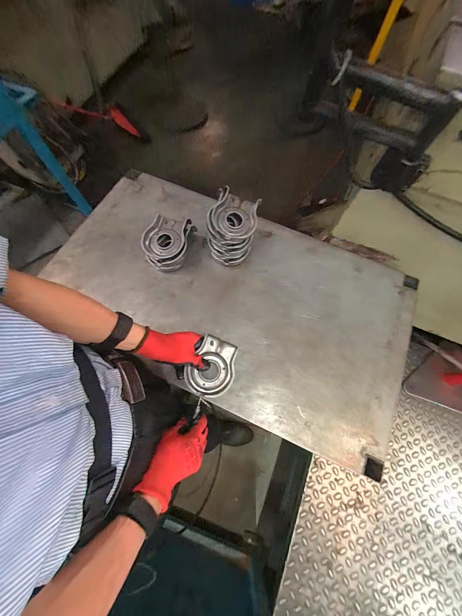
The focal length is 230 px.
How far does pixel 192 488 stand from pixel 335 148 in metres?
1.32

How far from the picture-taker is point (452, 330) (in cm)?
84.7

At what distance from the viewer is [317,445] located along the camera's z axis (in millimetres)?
468

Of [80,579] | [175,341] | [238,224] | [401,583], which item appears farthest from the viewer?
[401,583]

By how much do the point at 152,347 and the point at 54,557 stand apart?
26.1 cm

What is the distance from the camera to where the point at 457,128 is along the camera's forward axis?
0.34 m

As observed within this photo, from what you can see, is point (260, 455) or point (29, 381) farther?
point (260, 455)

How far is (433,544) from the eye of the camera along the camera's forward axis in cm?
75.3

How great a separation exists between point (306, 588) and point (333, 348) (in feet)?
2.67

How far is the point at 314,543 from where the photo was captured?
76.3 cm

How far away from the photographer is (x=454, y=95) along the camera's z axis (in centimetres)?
30.2

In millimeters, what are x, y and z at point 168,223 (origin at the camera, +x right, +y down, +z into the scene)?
(-162, -219, 616)

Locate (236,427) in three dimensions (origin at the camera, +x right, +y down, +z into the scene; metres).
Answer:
(0.028, 0.574, 1.113)

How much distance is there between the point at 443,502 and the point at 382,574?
1.064 ft

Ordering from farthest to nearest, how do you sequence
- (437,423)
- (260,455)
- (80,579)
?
(260,455)
(437,423)
(80,579)

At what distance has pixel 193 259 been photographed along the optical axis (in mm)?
637

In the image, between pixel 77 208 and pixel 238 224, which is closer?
pixel 238 224

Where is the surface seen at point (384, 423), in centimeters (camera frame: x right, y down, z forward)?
(32.6, 24.4, 48.1)

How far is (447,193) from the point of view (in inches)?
17.04

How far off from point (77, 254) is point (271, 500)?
1235mm

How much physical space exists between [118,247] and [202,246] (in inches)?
9.00

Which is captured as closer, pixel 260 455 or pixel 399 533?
pixel 399 533

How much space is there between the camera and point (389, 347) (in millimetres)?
544
